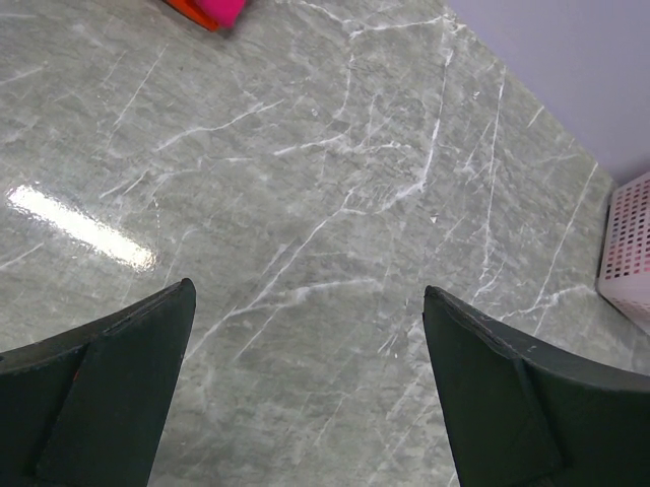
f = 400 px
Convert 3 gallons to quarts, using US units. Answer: 12 quarts
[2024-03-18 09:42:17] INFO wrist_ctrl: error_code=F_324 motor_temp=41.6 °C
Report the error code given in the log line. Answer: The error code in the log line is F_324.
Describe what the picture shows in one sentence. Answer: Two dark gripper fingers reach over a shiny grey marbled surface, with a pink perforated container at the right edge and a pink and orange object partly visible at the top.
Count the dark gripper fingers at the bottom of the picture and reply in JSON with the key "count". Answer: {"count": 2}
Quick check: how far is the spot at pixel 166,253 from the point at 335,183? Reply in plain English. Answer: The vector from the spot at pixel 166,253 to the point at 335,183 has a length of 0.174 metres.
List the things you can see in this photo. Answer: Marbled grey surface, two dark gripper fingers, pink perforated container, pink and orange object, plain wall
